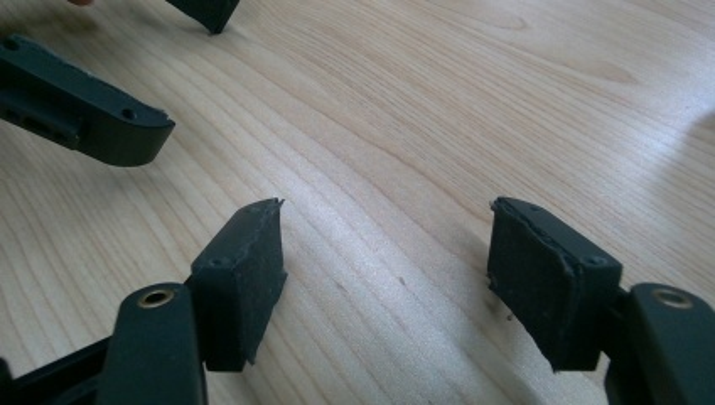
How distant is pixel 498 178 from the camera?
0.122 metres

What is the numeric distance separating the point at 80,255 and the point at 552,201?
0.147m

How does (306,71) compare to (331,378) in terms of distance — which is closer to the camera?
(331,378)

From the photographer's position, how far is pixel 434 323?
98 millimetres

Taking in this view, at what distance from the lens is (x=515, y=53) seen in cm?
15.4

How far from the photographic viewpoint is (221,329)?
6.4 cm

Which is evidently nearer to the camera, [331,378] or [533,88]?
[331,378]

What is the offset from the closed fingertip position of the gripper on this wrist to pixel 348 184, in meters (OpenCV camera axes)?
(-0.012, -0.012, 0.008)

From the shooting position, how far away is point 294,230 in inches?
4.43

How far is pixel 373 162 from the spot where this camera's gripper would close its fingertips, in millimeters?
24

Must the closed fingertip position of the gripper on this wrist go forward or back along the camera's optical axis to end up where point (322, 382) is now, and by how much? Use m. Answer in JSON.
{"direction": "back", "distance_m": 0.021}

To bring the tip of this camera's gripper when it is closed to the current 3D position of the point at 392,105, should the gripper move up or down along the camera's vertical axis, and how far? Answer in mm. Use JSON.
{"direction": "up", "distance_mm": 43}

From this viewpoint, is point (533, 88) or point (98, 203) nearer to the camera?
point (98, 203)

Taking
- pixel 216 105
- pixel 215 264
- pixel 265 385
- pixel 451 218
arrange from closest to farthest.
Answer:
pixel 215 264 < pixel 265 385 < pixel 451 218 < pixel 216 105

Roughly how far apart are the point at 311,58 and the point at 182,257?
94mm

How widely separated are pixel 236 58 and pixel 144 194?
70 mm

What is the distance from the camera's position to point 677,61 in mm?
152

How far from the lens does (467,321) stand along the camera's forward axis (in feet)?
0.323

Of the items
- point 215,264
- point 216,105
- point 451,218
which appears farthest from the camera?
point 216,105

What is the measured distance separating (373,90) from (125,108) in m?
0.085

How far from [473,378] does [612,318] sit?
0.042 m

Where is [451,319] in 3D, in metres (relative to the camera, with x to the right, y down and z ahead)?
(0.026, 0.032, 0.099)

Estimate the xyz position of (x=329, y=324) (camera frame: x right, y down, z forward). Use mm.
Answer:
(-7, 33, 98)

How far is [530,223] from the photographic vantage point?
7.5 cm

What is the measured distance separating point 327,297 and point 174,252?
0.048 meters

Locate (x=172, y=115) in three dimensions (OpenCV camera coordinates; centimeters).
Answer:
(-6.9, -3.2, 13.7)

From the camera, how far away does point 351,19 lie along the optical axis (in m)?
0.166
